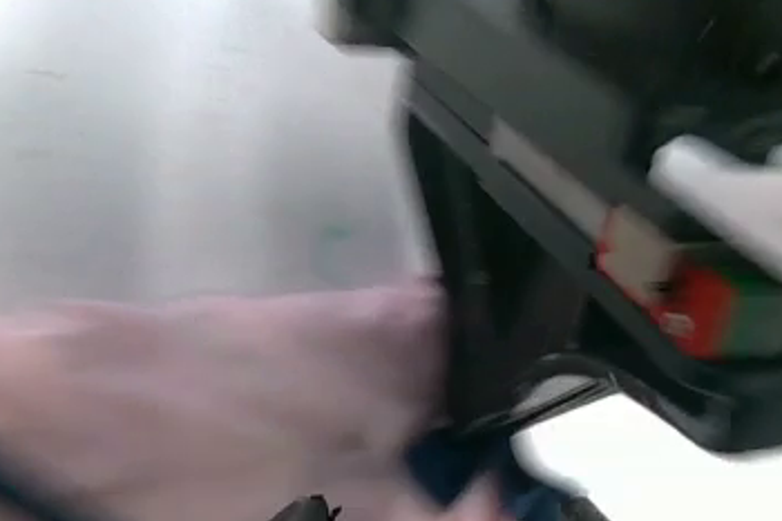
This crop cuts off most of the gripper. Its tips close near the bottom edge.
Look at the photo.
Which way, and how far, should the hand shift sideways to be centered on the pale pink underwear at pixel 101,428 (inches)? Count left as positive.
2.5
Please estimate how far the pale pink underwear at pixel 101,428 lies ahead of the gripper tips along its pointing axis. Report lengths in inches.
0.6
